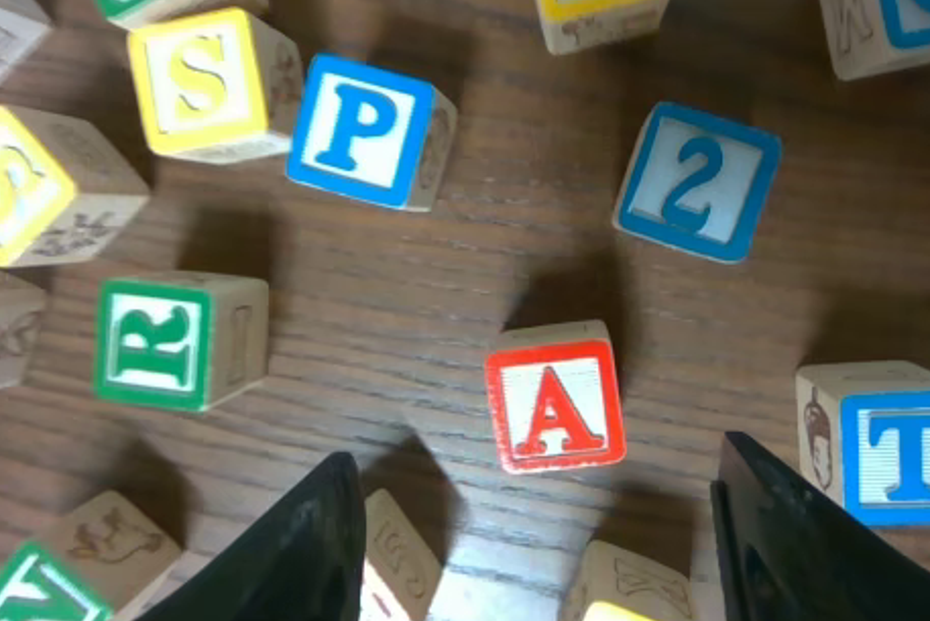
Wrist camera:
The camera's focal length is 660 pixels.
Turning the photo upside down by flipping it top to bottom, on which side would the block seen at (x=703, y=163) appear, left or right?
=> right
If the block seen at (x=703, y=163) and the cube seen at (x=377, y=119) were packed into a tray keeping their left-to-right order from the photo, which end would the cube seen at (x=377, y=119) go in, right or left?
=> left
